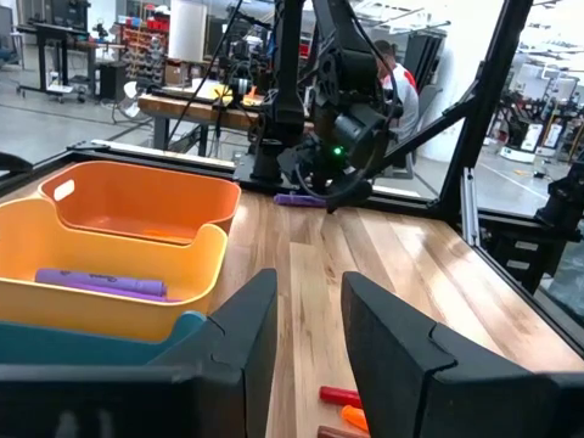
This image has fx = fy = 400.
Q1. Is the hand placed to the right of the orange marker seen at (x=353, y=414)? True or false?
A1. False

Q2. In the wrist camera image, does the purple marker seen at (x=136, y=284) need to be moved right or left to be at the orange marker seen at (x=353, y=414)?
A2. Right

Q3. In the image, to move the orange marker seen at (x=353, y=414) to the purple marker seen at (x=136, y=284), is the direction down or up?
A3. Up

